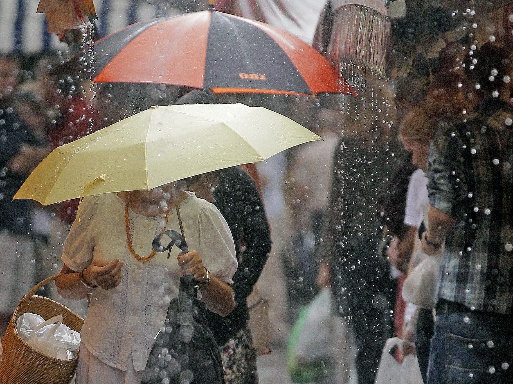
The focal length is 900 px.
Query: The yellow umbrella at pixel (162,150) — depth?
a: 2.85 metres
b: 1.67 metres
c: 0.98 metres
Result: a: 2.85 metres
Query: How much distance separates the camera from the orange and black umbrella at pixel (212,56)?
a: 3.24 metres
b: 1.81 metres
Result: a: 3.24 metres
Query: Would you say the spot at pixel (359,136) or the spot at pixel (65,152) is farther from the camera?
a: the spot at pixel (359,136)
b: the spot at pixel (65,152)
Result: a: the spot at pixel (359,136)
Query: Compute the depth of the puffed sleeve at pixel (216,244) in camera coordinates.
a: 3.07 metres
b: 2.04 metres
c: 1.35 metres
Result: a: 3.07 metres
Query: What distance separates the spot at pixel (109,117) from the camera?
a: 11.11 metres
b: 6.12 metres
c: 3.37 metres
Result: c: 3.37 metres
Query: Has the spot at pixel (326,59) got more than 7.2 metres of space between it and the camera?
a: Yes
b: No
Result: b: No
